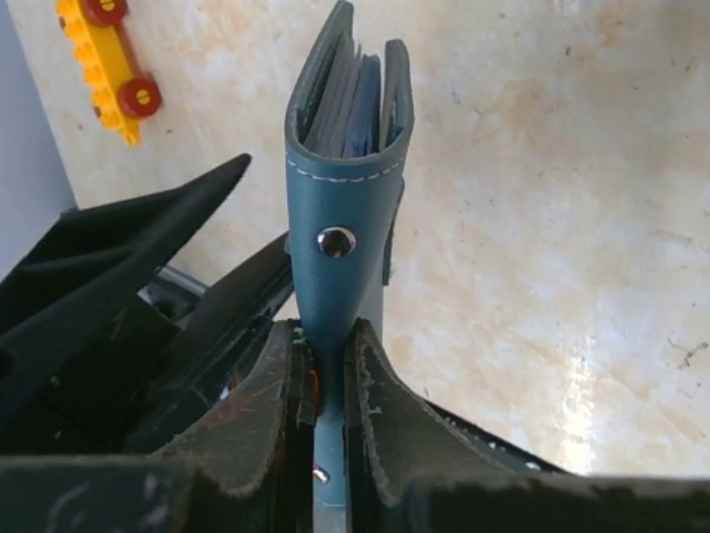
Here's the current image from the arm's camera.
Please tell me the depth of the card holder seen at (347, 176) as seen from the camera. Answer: 10.6 centimeters
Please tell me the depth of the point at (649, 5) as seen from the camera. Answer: 19.3 centimeters
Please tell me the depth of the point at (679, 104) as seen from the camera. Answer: 20.0 centimeters
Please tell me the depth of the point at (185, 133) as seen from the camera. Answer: 44.3 centimeters
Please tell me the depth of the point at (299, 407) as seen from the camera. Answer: 9.1 centimeters
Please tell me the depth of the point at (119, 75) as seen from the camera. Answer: 43.5 centimeters
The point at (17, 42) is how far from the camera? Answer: 64.6 centimeters
